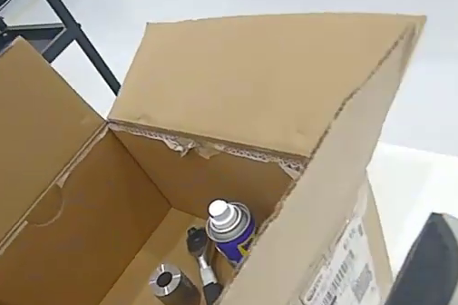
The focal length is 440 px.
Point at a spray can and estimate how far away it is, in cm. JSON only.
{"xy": [232, 222], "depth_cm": 37.5}
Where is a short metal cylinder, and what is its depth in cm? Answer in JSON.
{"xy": [171, 286], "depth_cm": 43.3}
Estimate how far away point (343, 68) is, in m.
0.334
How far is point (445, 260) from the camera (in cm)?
8.5
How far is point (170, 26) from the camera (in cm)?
46.9
